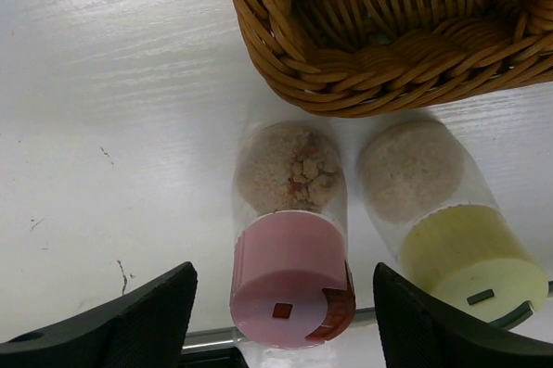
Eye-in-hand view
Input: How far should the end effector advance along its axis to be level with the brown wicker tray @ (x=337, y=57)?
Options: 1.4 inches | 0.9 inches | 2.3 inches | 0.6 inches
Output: 2.3 inches
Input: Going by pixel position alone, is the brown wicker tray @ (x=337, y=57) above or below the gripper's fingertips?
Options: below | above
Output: above
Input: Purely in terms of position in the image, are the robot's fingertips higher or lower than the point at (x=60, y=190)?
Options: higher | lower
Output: lower
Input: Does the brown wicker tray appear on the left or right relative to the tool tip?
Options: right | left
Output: right
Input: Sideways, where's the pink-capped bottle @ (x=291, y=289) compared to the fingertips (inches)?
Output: right by 0.2 inches
